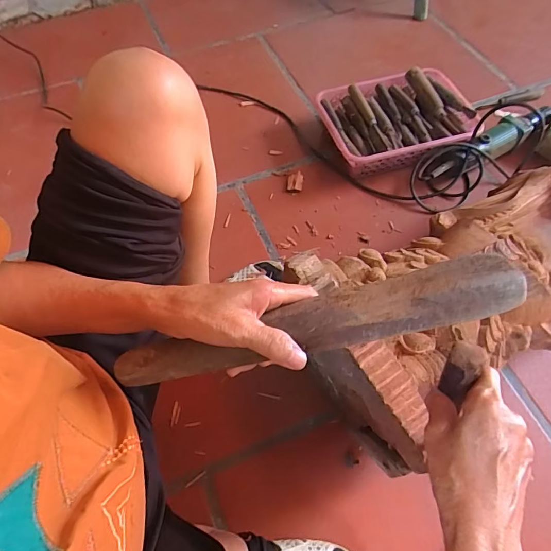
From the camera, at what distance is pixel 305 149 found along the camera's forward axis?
3.013 ft

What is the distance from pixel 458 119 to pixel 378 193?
24.7cm

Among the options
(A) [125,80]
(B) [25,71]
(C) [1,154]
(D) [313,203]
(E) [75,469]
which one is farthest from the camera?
(B) [25,71]

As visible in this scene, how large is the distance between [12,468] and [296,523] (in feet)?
1.45

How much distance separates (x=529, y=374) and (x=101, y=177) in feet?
2.34

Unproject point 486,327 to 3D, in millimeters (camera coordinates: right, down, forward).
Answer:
(266, 65, 499)

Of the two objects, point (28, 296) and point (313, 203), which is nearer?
point (28, 296)

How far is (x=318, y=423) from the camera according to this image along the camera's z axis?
2.042 feet

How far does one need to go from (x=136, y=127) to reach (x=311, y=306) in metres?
0.21

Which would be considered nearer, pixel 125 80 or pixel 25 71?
pixel 125 80

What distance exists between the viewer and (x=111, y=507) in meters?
0.27

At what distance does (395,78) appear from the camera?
931mm

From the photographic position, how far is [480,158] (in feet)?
2.70

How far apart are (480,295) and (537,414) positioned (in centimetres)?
48.0

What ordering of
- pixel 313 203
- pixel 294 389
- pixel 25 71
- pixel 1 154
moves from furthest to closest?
1. pixel 25 71
2. pixel 1 154
3. pixel 313 203
4. pixel 294 389

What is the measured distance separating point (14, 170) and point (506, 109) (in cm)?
116.0

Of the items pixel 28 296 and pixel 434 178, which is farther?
pixel 434 178

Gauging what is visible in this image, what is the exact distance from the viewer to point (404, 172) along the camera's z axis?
86.8 cm

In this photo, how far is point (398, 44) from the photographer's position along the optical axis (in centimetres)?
108.4

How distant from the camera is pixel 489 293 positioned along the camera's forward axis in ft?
0.95

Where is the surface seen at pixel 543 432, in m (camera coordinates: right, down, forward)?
(0.416, 0.243, 0.613)

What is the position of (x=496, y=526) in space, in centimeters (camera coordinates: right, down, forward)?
(13.5, 15.3, 24.1)

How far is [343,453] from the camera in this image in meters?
0.61
